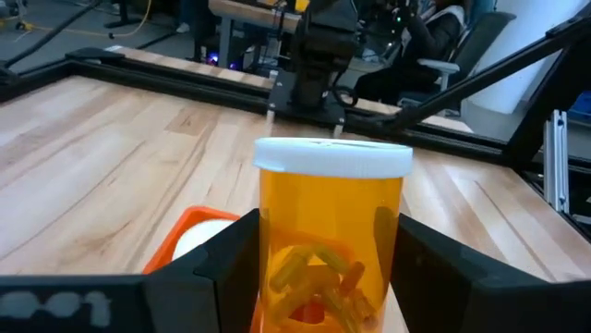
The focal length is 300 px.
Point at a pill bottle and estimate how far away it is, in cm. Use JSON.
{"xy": [331, 235], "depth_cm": 7.6}
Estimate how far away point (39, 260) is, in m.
0.201
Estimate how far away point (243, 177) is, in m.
0.328
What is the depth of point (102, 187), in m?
0.270
